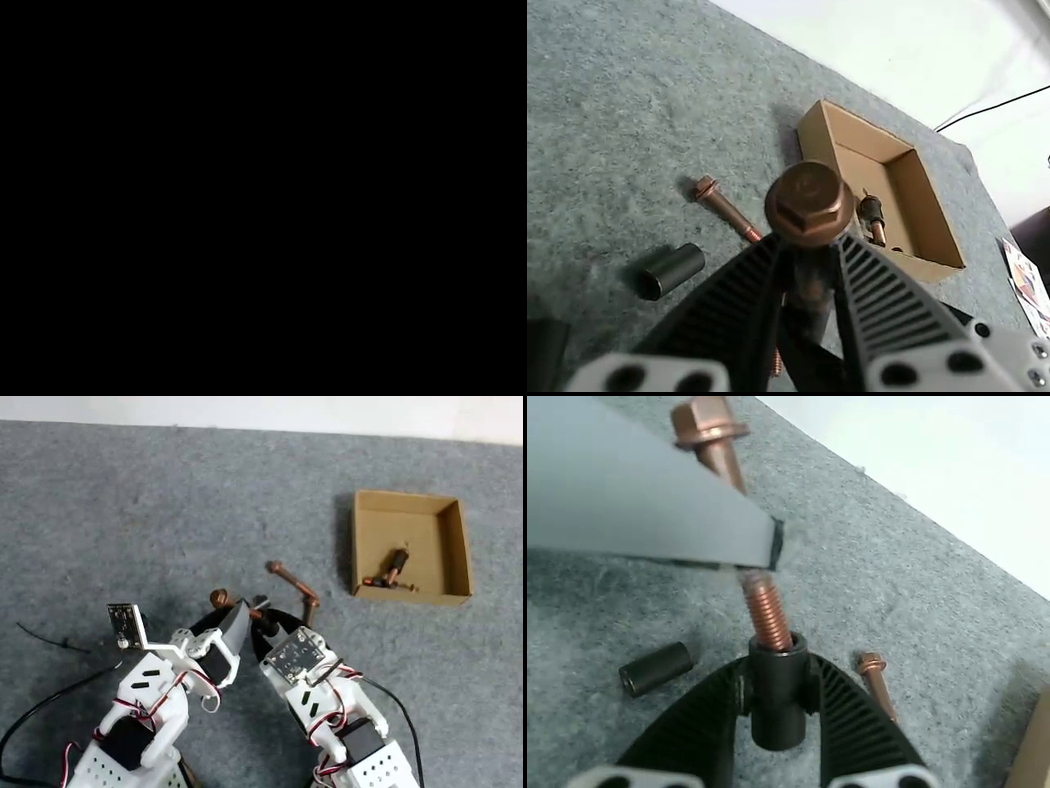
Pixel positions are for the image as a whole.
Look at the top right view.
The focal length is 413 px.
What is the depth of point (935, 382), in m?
0.069
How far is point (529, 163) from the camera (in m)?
0.209
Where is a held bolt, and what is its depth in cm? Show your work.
Position in the image: (807, 201)
Endpoints: (780, 235), (839, 176)
Apparent size = sqrt((839 - 780)**2 + (235 - 176)**2) = 83 px
Real size ~ 2.2 cm
Distance = focal length * real size / apparent size = 413 * 2.2 / 83 = 10.9 cm
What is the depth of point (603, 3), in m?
0.309
